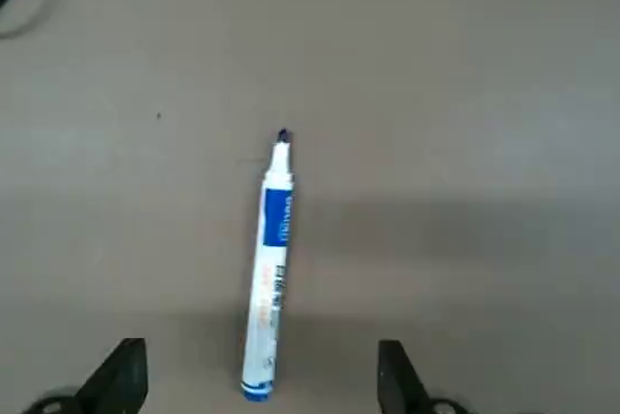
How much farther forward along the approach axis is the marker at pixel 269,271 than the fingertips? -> Looks like 65 mm.
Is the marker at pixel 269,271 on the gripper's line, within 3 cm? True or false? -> True.
